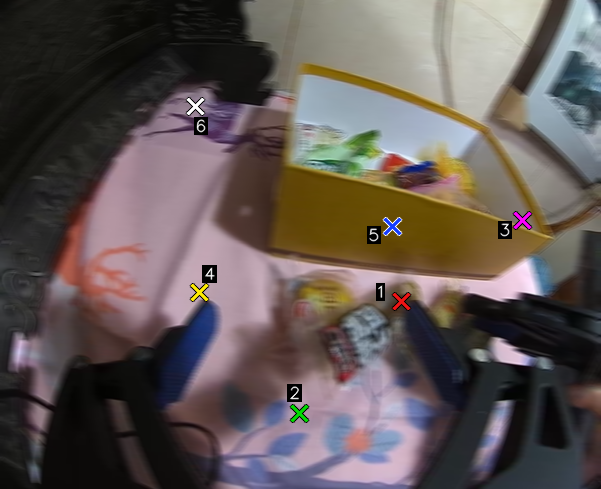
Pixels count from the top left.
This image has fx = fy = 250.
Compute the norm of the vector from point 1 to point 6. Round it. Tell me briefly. Close to 17 inches.
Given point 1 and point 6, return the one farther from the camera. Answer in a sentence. It's point 6.
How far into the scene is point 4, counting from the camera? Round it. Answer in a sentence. It's 9 inches away.
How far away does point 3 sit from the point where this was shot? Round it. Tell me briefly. Estimated at 10 inches.
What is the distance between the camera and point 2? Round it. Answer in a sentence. I'd say 7 inches.
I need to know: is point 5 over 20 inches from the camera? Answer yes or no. no
